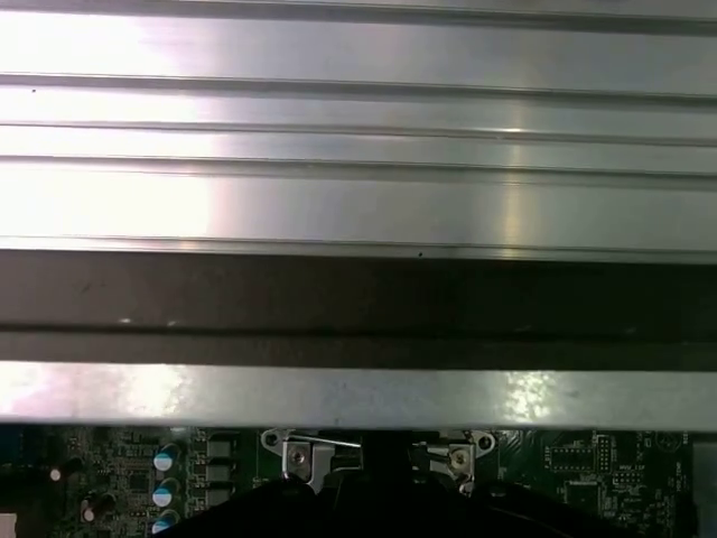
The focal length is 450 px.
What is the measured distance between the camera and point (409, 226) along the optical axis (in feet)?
0.733

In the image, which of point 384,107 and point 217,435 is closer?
point 217,435

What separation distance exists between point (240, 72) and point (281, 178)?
0.057 metres

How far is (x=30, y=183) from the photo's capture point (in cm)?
21.3

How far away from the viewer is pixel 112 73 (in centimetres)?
21.6

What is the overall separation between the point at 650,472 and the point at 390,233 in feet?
0.534

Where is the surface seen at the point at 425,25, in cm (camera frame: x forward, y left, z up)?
(22.4, -3.5, 12.7)

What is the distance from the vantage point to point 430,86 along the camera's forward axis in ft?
0.727

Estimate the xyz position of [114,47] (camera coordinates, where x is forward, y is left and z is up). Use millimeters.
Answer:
(216, 119, 112)

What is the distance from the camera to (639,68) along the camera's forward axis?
8.87 inches

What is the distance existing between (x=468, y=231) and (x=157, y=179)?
0.158 m

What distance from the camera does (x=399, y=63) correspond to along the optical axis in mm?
223

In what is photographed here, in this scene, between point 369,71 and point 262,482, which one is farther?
point 369,71

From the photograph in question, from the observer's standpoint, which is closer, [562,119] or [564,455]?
[564,455]

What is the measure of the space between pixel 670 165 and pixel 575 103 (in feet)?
0.190

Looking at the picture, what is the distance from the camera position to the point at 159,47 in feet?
0.715

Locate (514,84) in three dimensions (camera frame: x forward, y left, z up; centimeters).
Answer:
(22.4, -8.0, 9.7)

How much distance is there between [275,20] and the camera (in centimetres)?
22.1

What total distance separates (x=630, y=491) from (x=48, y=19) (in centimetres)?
35.4

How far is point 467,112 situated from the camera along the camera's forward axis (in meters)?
0.224

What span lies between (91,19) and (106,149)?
0.065 metres
